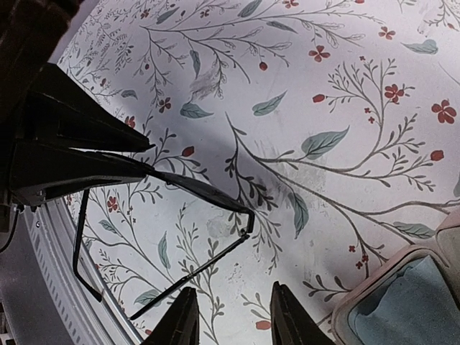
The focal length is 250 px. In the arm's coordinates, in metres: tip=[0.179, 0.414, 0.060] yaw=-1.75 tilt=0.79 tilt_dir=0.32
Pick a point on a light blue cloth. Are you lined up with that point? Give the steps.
Light blue cloth: at (412, 309)
Going straight down, the gripper lands at: (271, 274)
Error right in the image ≈ 0.083 m
Error up in the image ≈ -0.024 m
Image right, in the arm's axes = (cos(yaw), sin(yaw)) = (cos(-1.75), sin(-1.75)) = (-0.178, -0.984)
Image up, in the arm's axes = (-sin(yaw), cos(yaw)) = (0.984, -0.178)
Move = error right × image right + error up × image up = 0.083 × (-0.178, -0.984) + (-0.024) × (0.984, -0.178) = (-0.038, -0.077) m
Target = tip + move = (0.179, 0.414) + (-0.038, -0.077) = (0.141, 0.337) m
Distance to move = √((-0.038)² + (-0.077)²) = 0.086 m
Lined up (within 0.02 m)? 0.086 ≥ 0.02, so no
